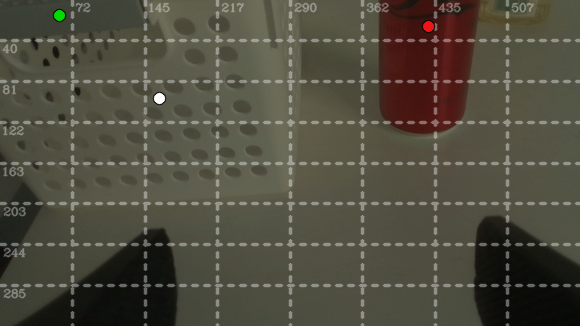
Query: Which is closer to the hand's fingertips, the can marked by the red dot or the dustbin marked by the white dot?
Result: The dustbin
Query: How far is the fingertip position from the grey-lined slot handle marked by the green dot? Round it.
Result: Roughly 0.16 metres
